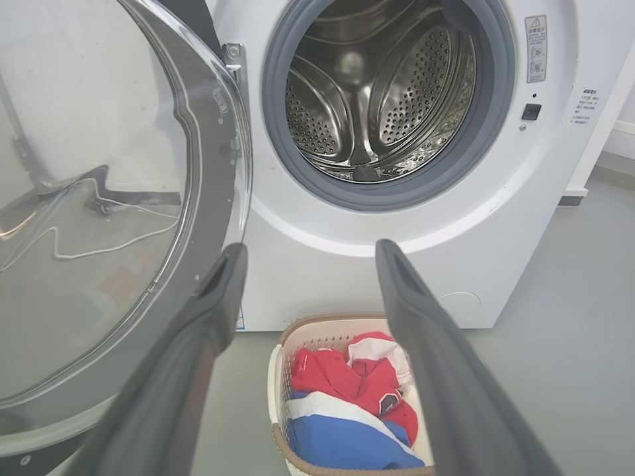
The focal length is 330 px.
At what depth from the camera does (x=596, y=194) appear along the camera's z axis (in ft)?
4.264

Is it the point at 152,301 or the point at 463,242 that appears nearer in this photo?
the point at 152,301

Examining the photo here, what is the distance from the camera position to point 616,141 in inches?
57.11

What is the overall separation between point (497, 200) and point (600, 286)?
0.625m

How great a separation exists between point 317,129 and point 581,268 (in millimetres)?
853

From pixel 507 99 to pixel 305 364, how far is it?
0.485 m

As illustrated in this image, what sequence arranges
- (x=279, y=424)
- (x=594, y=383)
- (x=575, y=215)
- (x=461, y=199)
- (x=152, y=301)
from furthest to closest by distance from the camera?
(x=575, y=215)
(x=594, y=383)
(x=461, y=199)
(x=279, y=424)
(x=152, y=301)

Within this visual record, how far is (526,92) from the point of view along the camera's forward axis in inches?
16.71

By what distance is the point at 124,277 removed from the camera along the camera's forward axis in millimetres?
293

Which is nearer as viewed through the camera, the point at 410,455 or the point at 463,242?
the point at 410,455

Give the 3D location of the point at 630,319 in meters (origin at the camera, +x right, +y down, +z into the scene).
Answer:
(0.765, 0.201, 0.753)

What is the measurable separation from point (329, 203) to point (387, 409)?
332 millimetres

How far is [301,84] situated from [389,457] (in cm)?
73.3

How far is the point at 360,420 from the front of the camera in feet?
1.429

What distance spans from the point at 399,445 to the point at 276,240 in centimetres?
34.3

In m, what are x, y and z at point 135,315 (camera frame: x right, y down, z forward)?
(-0.172, 0.073, 0.310)

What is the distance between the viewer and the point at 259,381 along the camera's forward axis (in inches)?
24.00

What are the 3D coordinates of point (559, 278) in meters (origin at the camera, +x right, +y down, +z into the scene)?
(0.670, 0.113, 0.874)

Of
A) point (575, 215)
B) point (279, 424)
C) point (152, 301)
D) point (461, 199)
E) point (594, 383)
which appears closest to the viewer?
point (152, 301)

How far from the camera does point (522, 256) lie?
0.571m

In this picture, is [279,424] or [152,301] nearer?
[152,301]

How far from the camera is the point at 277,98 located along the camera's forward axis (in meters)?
0.424

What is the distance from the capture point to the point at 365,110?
0.794 meters
